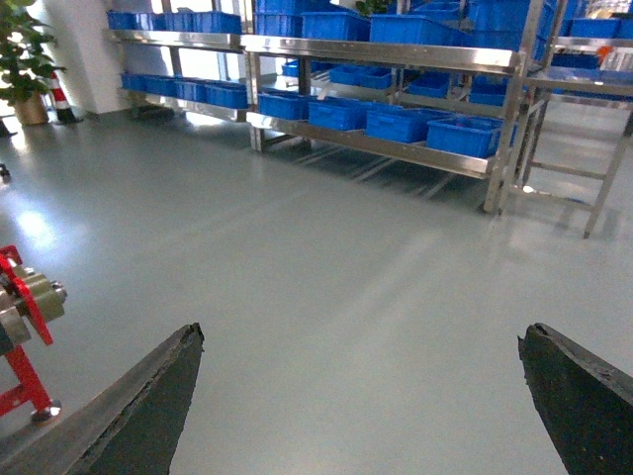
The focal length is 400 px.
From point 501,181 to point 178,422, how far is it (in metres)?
2.781

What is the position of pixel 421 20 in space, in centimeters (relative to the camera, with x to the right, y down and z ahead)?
(51.7, -119.4, 208.8)

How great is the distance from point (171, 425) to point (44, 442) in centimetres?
2.6

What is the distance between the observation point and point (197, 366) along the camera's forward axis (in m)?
0.098

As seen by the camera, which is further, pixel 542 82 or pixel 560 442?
pixel 542 82

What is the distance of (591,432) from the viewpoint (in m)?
0.080

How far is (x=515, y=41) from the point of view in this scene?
2.238 m

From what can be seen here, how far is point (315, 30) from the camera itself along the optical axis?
2.453 m

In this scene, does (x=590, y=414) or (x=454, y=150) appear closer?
(x=590, y=414)

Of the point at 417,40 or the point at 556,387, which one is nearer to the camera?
the point at 556,387

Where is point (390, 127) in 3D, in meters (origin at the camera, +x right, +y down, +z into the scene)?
(0.413, -0.742, 2.471)

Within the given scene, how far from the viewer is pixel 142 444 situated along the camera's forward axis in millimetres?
72

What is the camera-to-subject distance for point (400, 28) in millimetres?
2190

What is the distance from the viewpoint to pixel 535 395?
0.096 metres

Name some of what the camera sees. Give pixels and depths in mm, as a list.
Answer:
- bins [470,136]: 2180 mm

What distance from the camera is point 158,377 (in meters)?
0.077
